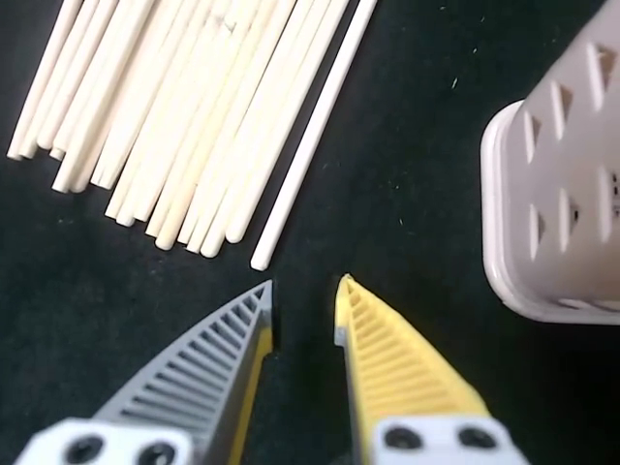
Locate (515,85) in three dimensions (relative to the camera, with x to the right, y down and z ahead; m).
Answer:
(0.075, -0.049, 0.153)

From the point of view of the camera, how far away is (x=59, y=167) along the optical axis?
15.8 cm

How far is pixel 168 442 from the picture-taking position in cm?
7.2

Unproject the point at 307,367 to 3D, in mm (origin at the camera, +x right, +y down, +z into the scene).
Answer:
(3, 46, 142)

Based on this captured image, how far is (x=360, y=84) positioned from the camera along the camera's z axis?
156mm

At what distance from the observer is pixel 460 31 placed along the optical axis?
0.516 ft

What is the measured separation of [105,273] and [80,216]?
0.074ft

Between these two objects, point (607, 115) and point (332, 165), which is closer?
point (607, 115)

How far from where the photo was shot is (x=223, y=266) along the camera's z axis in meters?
0.15

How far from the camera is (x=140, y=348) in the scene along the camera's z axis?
14.6 cm

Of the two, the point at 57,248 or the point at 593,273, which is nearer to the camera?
the point at 593,273

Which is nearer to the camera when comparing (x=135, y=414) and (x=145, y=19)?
(x=135, y=414)

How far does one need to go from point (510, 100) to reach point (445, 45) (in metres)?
0.03

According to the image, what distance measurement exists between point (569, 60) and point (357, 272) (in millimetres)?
82

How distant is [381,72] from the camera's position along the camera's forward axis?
0.514ft

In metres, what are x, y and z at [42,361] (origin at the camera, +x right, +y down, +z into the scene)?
(-0.086, 0.045, 0.147)

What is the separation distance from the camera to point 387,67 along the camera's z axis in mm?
157

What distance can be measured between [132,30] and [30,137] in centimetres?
5.3

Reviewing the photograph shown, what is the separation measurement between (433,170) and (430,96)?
0.03 metres

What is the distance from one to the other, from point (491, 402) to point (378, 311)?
56 millimetres

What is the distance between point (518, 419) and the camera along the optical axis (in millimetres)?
136
